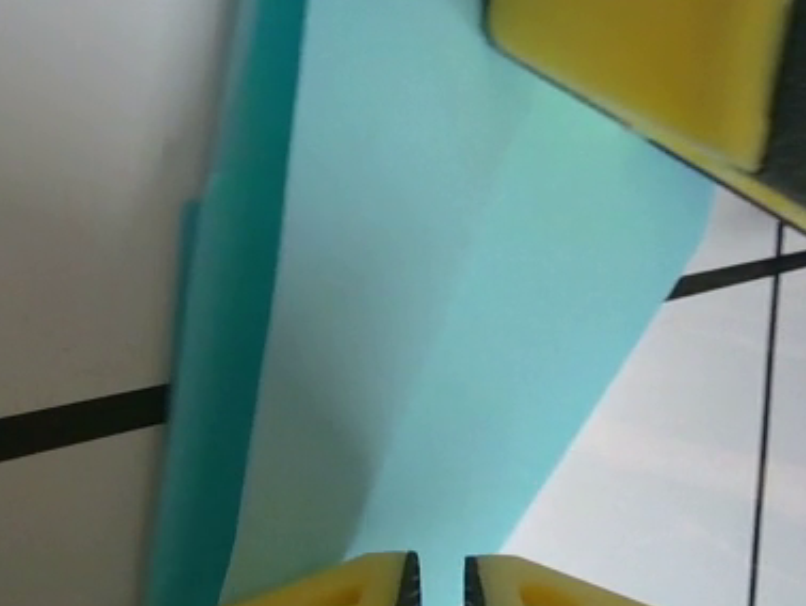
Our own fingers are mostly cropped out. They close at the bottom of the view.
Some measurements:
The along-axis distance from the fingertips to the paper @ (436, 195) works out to 3 centimetres.
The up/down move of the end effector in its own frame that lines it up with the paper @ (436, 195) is 4 centimetres up.
